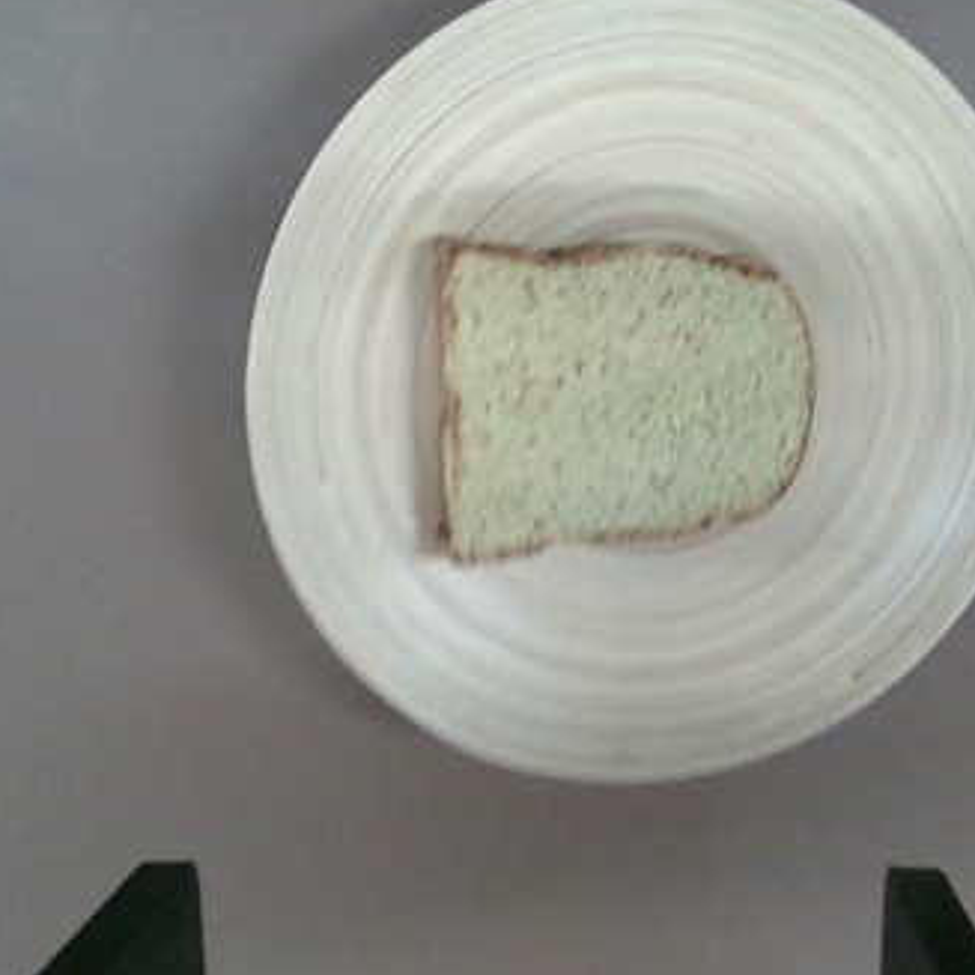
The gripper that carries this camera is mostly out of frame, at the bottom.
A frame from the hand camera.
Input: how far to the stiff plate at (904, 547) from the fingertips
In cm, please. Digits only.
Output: 33.8
